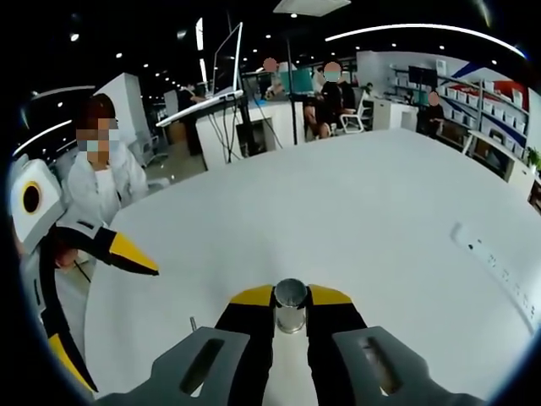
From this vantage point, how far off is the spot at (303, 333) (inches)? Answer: 5.0 in
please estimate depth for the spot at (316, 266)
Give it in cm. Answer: 18.3 cm
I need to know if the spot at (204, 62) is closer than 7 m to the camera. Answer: yes
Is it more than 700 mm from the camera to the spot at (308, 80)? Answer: yes
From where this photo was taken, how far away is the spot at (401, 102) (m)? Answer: 2.737 m
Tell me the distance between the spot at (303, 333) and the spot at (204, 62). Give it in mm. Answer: 4760 mm
